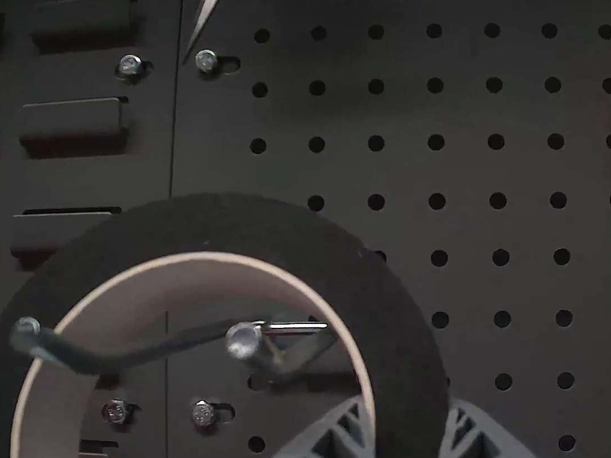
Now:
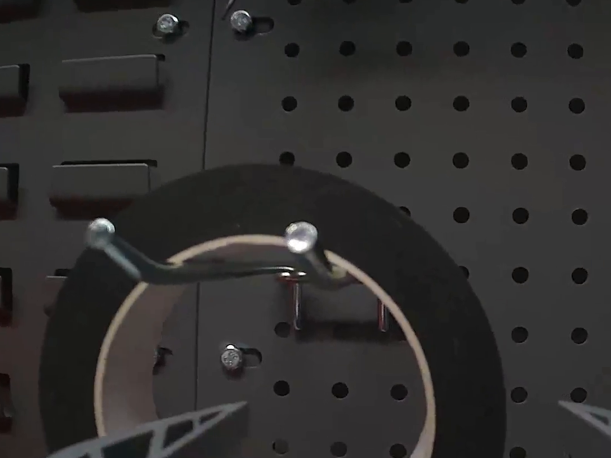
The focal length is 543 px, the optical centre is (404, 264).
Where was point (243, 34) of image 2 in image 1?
[209, 74]
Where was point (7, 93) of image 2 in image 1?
out of view
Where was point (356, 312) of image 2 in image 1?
[332, 363]
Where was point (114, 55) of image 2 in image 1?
[76, 98]
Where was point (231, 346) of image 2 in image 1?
[202, 401]
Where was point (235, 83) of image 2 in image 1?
[201, 126]
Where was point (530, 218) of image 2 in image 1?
[510, 259]
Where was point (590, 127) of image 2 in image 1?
[569, 162]
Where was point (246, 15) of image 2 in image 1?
[212, 54]
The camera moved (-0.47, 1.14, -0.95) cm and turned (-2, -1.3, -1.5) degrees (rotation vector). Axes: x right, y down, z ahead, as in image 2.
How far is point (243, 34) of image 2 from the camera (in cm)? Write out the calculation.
Match in image 1: (209, 74)
Lens distortion: too large to triangulate
Depth by eye ≈ 24.1 cm
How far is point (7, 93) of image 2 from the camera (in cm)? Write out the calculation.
Match in image 1: out of view, so can't triangulate
Depth by eye ≈ 23.9 cm
